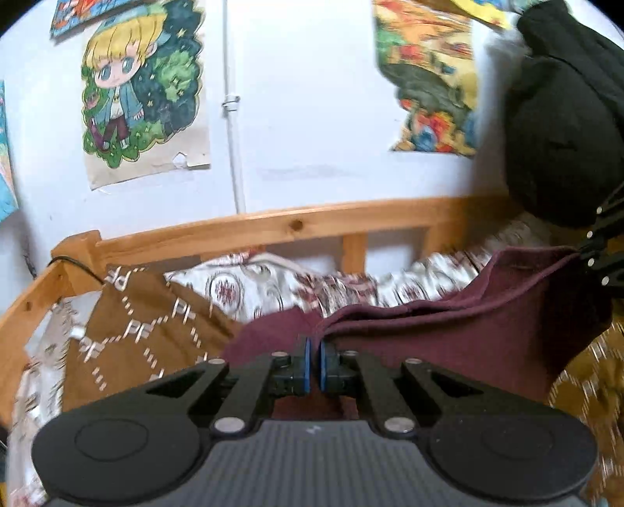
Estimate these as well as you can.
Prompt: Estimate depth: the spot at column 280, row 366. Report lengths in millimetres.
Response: 104 mm

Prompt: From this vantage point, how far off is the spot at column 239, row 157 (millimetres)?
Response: 487 mm

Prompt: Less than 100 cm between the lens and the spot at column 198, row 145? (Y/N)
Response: Y

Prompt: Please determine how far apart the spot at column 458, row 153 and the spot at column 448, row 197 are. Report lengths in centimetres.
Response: 13.1 cm

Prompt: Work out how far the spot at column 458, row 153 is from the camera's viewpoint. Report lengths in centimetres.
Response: 57.5 cm

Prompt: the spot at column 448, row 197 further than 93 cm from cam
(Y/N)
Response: N

